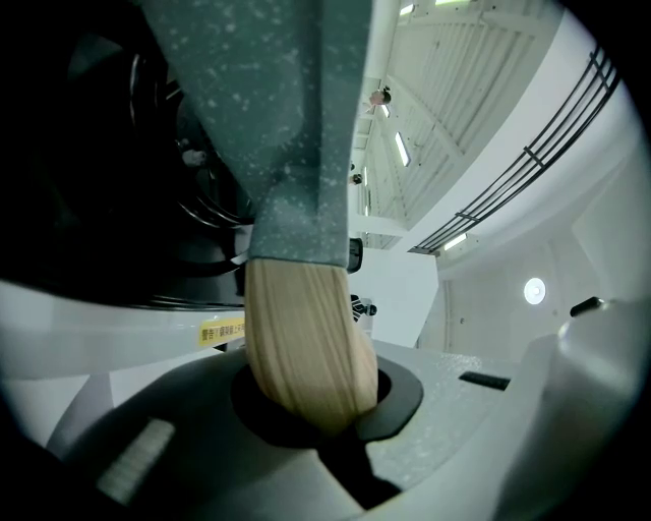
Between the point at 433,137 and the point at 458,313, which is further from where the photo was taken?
the point at 458,313

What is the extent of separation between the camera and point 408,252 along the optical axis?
133.90 inches

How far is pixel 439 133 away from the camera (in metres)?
1.56

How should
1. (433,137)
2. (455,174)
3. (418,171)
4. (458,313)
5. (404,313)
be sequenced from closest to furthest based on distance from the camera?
(455,174) < (433,137) < (418,171) < (404,313) < (458,313)

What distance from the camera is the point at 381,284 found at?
311.7cm

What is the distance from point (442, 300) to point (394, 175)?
4902mm

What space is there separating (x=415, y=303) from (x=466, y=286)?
277.9 cm

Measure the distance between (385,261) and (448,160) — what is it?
7.449ft

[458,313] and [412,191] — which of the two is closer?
[412,191]

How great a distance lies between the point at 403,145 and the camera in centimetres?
252.4

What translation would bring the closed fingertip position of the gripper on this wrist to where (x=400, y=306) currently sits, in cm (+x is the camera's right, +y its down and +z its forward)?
(161.9, 100.1, 288.3)

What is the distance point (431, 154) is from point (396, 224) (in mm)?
1432

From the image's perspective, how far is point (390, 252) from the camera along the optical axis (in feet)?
11.06

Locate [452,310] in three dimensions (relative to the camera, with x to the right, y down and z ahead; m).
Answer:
(4.590, 1.919, 4.402)

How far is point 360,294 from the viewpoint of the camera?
9.894 ft

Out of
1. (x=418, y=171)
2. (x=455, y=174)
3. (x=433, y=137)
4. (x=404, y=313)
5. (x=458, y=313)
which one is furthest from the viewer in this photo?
(x=458, y=313)

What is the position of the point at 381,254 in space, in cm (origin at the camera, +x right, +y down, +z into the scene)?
(131.2, -5.4, 334.0)

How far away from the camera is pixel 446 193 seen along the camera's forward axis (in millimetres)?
1558

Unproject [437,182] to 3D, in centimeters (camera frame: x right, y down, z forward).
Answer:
(184.0, -120.5, 200.5)

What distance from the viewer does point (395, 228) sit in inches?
102.79

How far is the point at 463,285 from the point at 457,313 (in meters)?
1.00

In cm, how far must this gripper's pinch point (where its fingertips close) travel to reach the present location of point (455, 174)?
224.3

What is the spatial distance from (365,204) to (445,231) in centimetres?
323.4

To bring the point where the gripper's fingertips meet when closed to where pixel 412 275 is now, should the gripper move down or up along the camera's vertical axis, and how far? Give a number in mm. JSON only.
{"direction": "down", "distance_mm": 359}

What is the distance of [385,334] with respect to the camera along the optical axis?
9.171 feet
